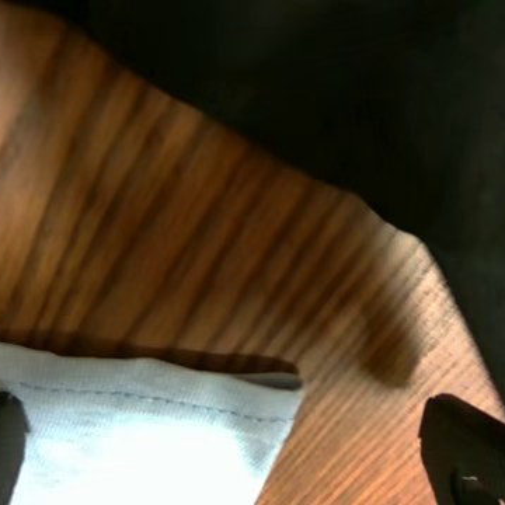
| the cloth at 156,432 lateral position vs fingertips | 1.4 cm left |
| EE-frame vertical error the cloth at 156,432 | 0.8 cm down |
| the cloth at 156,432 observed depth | 10.2 cm |
